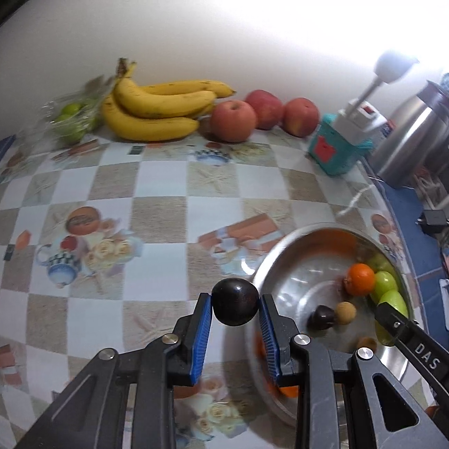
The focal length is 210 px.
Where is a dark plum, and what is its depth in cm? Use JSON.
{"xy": [235, 301], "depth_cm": 11.1}
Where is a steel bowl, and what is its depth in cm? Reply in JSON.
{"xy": [265, 267], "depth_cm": 19.1}
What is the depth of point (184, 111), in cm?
26.4
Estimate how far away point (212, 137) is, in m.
0.313
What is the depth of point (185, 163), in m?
0.271
